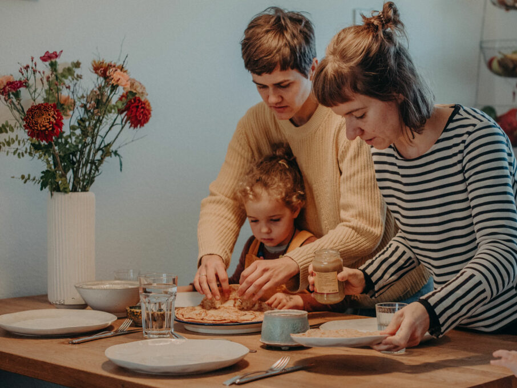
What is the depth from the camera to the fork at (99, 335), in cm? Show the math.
Edge pixels: (71, 344), (132, 320)
True size across the view ≈ 14.1 cm
Size in the image = √((132 − 71)² + (344 − 320)²) = 66 px
Focal length ≈ 700 px
Distance = focal length × true size ÷ size in the image = 700 × 14.1 ÷ 66 = 149.5 cm
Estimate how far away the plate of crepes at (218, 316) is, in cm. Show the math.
Edge pixels: (175, 309), (270, 309)
True size across the view ≈ 20.8 cm
Size in the image = 270 − 175 = 95 px
Distance = focal length × true size ÷ size in the image = 700 × 20.8 ÷ 95 = 153.3 cm
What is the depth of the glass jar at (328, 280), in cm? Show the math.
Edge pixels: (326, 248), (330, 304)
True size across the view ≈ 11.4 cm
Size in the image = √((330 − 326)² + (304 − 248)²) = 56 px
Distance = focal length × true size ÷ size in the image = 700 × 11.4 ÷ 56 = 142.5 cm
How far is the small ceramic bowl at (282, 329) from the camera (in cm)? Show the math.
Edge pixels: (261, 328), (309, 328)
True size across the view ≈ 9.3 cm
Size in the image = 309 − 261 = 48 px
Distance = focal length × true size ÷ size in the image = 700 × 9.3 ÷ 48 = 135.6 cm
